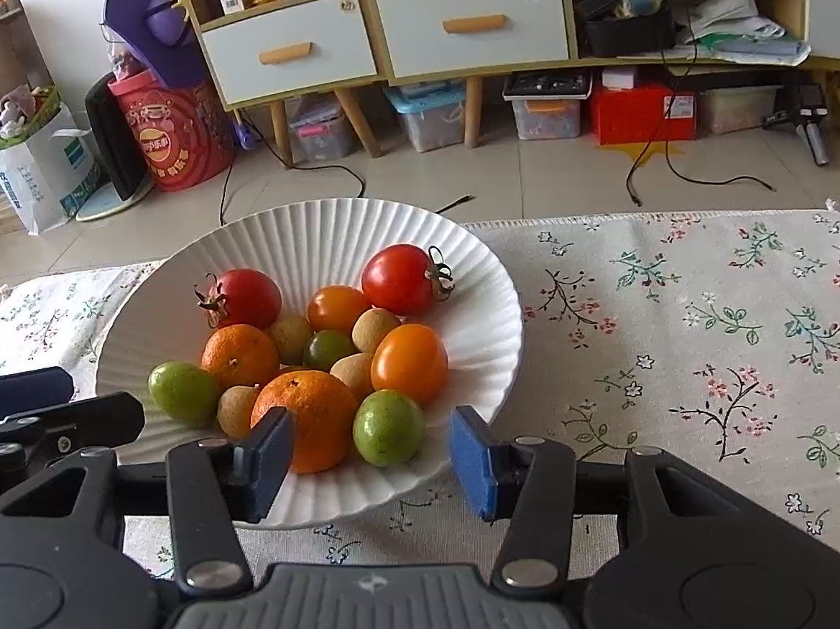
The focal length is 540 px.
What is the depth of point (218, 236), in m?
0.316
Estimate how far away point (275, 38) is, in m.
1.001
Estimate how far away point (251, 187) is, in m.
1.233
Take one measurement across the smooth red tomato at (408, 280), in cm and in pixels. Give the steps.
Actual size ≈ 4.6 cm
Endpoints: (361, 280), (451, 280)
Size in the image = 451 - 361 = 90 px
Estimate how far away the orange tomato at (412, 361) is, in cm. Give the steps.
Actual size ≈ 3.0 cm
Endpoints: (376, 349), (446, 373)
Size in the image = sqrt((446 - 376)^2 + (373 - 349)^2) = 74 px
Distance from the camera = focal length * actual size / size in the image = 540 * 3.0 / 74 = 21.9 cm
